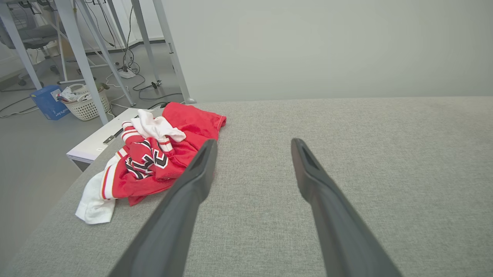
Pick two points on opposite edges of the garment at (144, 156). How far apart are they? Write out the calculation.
Real span ≈ 22.9 cm
Edge pixels: (83, 219), (193, 107)
Span in pixels = √((193 − 83)² + (219 − 107)²) = 157 px
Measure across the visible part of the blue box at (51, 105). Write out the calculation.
Real span ≈ 21.2 cm
Edge pixels: (43, 87), (58, 119)
Span in pixels = √((58 − 43)² + (119 − 87)²) = 35 px
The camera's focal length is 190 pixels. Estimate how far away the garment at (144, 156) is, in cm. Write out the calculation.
Distance = focal length × real span ÷ span in pixels = 190 × 22.9 ÷ 157 = 27.7 cm
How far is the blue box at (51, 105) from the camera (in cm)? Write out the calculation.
Distance = focal length × real span ÷ span in pixels = 190 × 21.2 ÷ 35 = 115.1 cm
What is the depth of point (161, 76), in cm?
169.9
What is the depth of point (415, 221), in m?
0.201
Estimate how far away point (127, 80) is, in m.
1.690
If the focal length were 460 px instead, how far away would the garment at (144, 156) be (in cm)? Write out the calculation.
Distance = focal length × real span ÷ span in pixels = 460 × 22.9 ÷ 157 = 67.1 cm
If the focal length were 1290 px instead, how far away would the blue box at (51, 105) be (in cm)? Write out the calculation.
Distance = focal length × real span ÷ span in pixels = 1290 × 21.2 ÷ 35 = 781.4 cm
